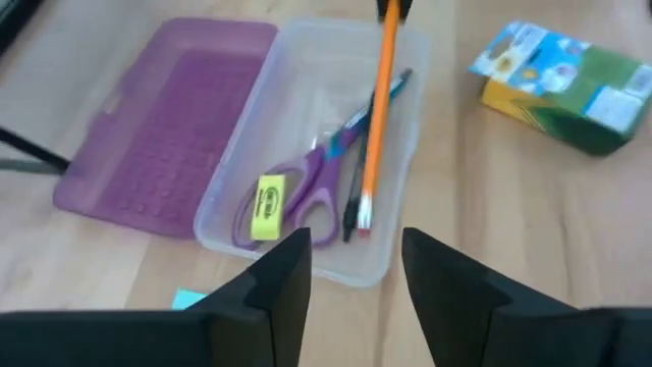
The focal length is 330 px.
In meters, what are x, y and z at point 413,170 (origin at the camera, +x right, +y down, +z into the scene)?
(0.066, -0.012, 0.257)

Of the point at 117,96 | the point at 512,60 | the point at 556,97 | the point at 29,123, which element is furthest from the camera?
the point at 29,123

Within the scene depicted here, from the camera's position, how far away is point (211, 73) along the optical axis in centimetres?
32.8

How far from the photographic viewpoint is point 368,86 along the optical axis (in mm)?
295

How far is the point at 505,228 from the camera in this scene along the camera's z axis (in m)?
0.23

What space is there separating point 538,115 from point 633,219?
0.303 ft

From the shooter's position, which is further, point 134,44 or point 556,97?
point 134,44

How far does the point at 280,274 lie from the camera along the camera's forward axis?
0.238 ft

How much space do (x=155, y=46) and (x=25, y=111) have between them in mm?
168

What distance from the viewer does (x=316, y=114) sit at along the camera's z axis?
0.29 m

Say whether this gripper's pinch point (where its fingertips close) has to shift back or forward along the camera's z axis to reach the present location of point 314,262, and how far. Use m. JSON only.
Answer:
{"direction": "forward", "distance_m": 0.125}

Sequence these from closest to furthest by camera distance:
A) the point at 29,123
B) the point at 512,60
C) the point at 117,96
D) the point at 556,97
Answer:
1. the point at 556,97
2. the point at 512,60
3. the point at 117,96
4. the point at 29,123

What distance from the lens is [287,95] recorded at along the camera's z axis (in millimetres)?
304

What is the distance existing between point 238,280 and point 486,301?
49 mm

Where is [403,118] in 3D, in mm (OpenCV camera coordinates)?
(63, -57, 277)

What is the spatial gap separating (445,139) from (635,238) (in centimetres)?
13.8

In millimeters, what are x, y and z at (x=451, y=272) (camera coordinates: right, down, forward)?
(27, 19, 72)

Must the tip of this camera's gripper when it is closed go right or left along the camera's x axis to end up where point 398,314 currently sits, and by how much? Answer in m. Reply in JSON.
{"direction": "right", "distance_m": 0.036}

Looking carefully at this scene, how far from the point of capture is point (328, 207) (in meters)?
0.24

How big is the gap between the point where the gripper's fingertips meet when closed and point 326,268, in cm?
13.0

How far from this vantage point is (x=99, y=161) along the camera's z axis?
0.952 feet

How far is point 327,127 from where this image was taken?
282 mm

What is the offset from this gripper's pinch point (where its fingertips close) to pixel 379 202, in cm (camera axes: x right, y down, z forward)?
(2.8, -0.7, 13.8)

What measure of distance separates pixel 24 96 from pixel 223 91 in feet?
0.80

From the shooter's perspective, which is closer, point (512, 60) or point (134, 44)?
point (512, 60)

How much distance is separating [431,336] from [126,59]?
1.381ft

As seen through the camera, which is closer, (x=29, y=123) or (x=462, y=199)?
(x=462, y=199)
